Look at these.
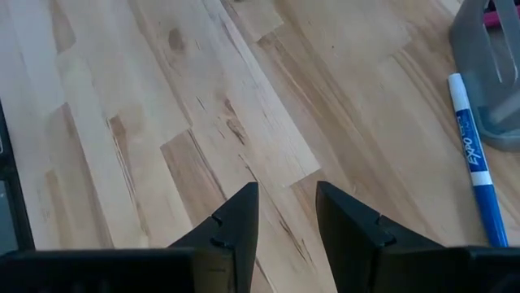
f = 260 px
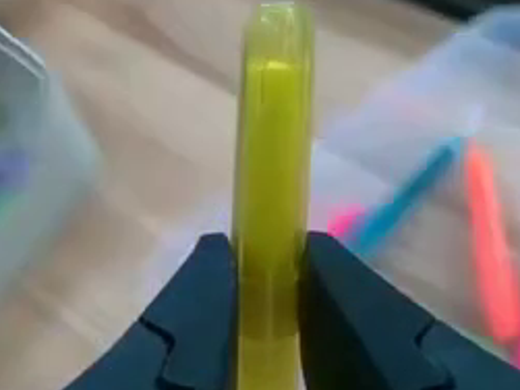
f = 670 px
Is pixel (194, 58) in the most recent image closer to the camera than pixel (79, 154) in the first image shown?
Nope
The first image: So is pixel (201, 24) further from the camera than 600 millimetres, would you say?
Nope
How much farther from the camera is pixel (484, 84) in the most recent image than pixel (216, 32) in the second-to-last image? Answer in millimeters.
65 millimetres
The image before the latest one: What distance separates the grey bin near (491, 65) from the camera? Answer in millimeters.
About 180 millimetres
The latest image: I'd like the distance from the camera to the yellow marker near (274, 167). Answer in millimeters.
About 97 millimetres
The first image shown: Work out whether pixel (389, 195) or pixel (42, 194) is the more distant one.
Pixel (42, 194)
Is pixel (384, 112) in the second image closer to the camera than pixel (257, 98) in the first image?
Nope
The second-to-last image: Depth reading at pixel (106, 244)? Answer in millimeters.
About 270 millimetres
